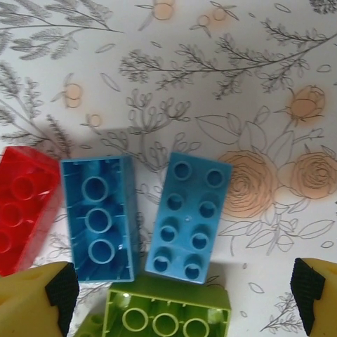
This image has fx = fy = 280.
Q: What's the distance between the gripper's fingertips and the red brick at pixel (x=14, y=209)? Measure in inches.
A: I'd put it at 4.1 inches.
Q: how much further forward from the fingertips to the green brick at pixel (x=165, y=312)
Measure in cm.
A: 2.6 centimetres ahead.
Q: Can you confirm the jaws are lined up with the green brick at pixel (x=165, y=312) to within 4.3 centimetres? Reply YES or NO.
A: NO
